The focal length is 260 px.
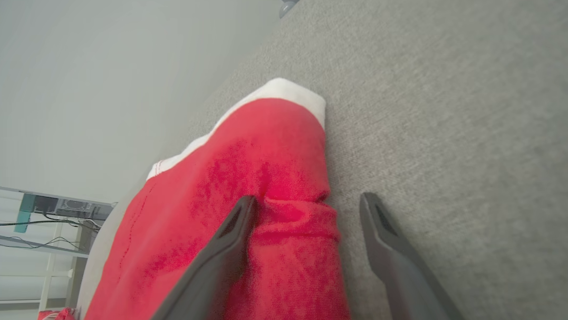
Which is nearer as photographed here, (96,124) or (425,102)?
(425,102)

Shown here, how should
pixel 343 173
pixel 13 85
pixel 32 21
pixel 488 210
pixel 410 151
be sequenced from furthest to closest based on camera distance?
pixel 13 85 > pixel 32 21 > pixel 343 173 > pixel 410 151 > pixel 488 210

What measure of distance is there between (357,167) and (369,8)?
77mm

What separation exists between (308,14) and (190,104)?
1.783 ft

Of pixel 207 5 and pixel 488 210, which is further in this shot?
pixel 207 5

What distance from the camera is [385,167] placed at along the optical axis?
8.3cm

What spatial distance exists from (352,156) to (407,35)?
4.9 centimetres

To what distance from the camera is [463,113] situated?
7.0 cm

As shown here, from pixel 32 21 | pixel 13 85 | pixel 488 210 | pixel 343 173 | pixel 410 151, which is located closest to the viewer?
pixel 488 210

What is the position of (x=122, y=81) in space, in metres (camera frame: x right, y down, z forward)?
(-0.342, -0.165, 0.584)

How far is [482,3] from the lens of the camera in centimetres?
7.8

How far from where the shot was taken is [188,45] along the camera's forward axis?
1.720ft

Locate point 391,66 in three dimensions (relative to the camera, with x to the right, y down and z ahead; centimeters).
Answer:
(4.0, -3.5, 9.7)

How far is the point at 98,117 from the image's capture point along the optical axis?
66.2 cm

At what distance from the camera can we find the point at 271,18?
494 mm

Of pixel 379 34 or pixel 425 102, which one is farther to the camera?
pixel 379 34

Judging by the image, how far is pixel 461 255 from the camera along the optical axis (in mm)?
60

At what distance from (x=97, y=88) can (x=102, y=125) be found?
115mm

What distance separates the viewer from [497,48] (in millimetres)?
69

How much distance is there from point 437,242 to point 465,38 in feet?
0.205

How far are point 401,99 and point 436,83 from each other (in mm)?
12

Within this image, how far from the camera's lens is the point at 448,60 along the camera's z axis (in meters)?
0.080

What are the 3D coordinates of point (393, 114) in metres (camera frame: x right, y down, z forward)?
(0.037, -0.015, 0.088)
